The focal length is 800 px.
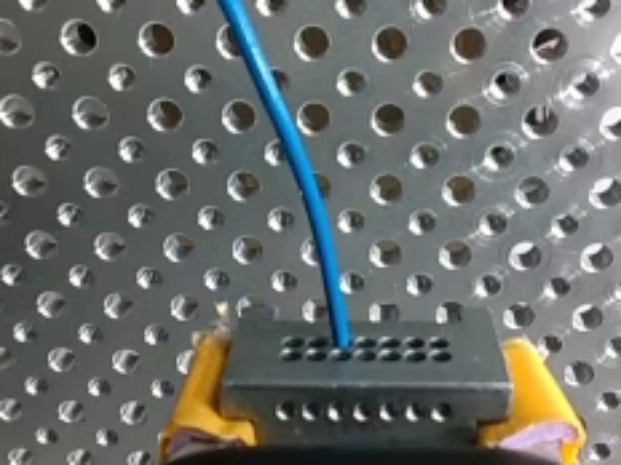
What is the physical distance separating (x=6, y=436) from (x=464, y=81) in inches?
7.39

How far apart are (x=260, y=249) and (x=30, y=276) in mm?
69

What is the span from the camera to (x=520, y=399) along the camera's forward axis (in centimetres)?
11.5

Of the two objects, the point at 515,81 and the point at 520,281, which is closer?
the point at 515,81

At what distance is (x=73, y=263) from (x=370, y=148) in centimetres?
9.5

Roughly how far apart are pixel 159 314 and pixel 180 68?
76mm

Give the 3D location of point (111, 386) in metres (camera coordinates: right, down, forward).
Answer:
(-0.063, 0.049, 0.261)

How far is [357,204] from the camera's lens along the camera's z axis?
22.6 cm

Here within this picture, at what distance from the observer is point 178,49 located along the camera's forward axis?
0.694 ft

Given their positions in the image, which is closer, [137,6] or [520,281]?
[137,6]

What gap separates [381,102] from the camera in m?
0.21

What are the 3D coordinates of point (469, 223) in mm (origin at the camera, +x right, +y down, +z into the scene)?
(45, -3, 225)

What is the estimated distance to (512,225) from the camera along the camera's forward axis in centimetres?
22.4

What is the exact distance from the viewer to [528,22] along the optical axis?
0.20 m

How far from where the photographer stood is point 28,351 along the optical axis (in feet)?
0.84

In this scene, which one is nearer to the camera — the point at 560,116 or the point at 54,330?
the point at 560,116

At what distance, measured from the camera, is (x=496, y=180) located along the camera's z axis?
0.717 ft

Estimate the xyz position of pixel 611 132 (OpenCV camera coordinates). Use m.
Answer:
(0.081, -0.027, 0.213)

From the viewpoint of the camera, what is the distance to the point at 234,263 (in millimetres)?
237

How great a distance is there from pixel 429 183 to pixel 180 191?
7.1 cm

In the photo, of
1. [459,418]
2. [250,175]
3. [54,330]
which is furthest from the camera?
[54,330]

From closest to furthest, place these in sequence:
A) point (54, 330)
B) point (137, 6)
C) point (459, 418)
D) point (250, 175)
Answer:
point (459, 418), point (137, 6), point (250, 175), point (54, 330)
